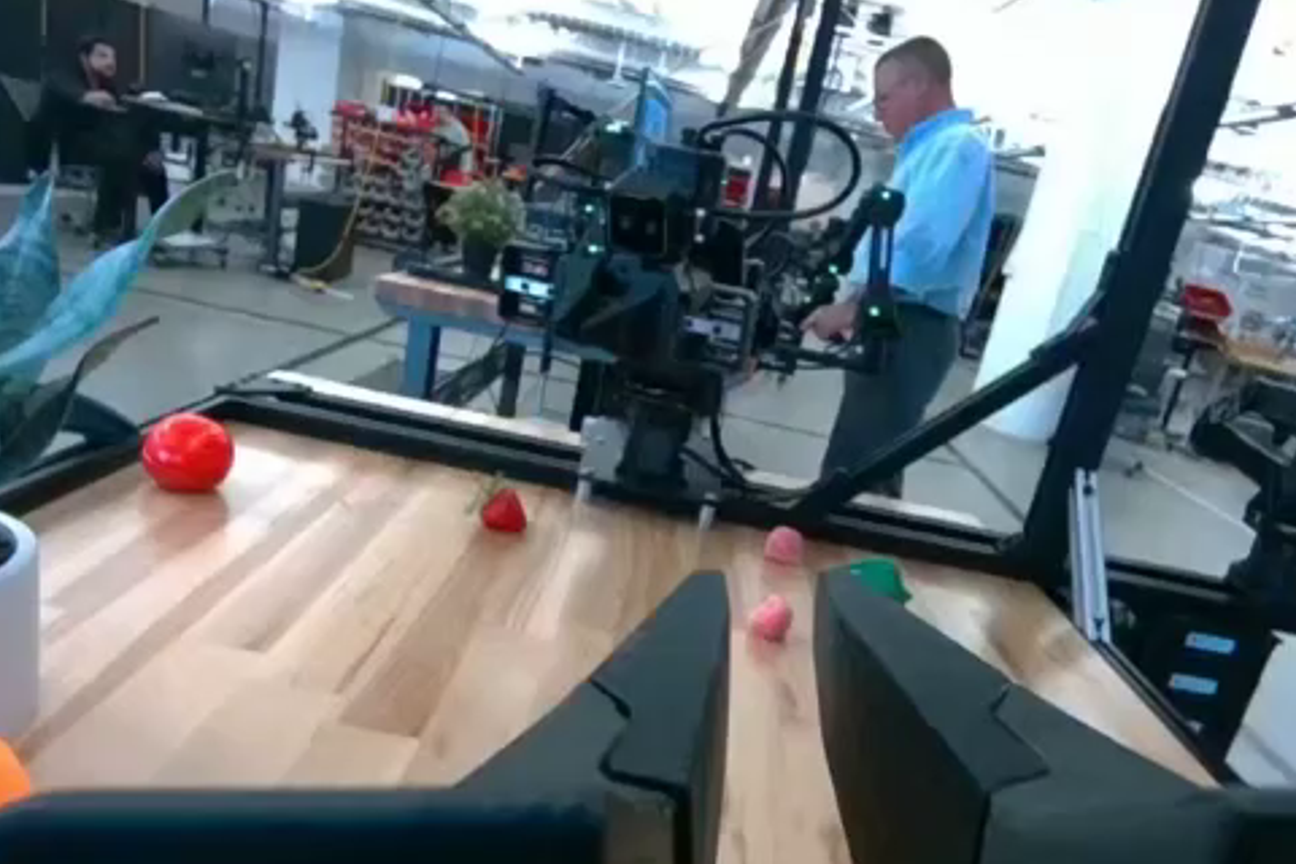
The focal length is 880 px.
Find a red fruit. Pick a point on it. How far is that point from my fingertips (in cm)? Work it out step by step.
Where the fingertips would meet: pixel (787, 620), depth ~ 11.0 cm
Red fruit: pixel (187, 446), depth ~ 57.1 cm
Forward = object depth - fingertip depth = 57.1 - 11.0 = 46.1 cm
Right of the fingertips ~ -35.1 cm
Down from the fingertips ~ -3.3 cm
Straight-line distance = sqrt(forward**2 + right**2 + down**2) = sqrt(46.1**2 + (-35.1)**2 + (-3.3)**2) = 58.0 cm
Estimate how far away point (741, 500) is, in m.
0.759
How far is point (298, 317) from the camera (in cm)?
398.8
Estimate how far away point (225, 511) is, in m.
0.566
